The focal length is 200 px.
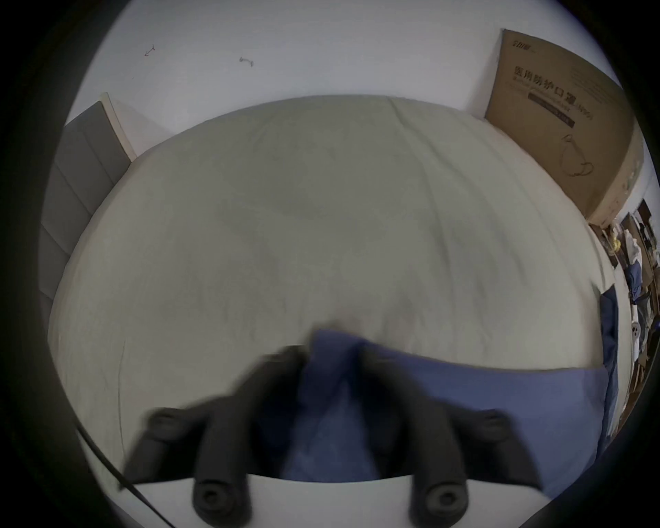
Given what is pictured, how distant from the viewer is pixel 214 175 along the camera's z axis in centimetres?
22.6

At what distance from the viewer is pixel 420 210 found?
0.171m

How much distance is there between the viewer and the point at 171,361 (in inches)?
4.15

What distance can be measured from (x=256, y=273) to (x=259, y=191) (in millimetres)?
103

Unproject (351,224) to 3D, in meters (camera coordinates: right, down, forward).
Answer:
(0.017, -0.034, 0.163)

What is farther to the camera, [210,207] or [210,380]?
[210,207]

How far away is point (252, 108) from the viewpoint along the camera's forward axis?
445 millimetres

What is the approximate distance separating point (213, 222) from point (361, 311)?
168mm

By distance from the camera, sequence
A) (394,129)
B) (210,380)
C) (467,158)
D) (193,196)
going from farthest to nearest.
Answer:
(394,129)
(467,158)
(193,196)
(210,380)

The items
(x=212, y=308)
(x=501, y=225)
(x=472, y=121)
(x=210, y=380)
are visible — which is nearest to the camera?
(x=210, y=380)

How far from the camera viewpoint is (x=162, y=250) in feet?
0.531

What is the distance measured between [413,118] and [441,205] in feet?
1.030

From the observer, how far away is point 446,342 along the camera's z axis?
0.110 m

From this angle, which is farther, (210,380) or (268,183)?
(268,183)

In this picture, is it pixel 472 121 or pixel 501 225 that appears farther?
pixel 472 121

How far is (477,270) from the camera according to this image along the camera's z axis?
0.136m

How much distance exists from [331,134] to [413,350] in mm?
310

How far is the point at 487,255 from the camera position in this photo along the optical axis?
0.143m

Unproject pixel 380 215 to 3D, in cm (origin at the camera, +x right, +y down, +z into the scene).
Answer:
(4.5, -4.4, 16.8)

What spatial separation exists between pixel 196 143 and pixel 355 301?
1.622ft

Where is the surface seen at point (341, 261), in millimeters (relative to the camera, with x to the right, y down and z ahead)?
(8, -2, 145)

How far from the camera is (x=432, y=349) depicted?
10.9 centimetres

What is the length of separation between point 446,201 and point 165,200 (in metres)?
0.376
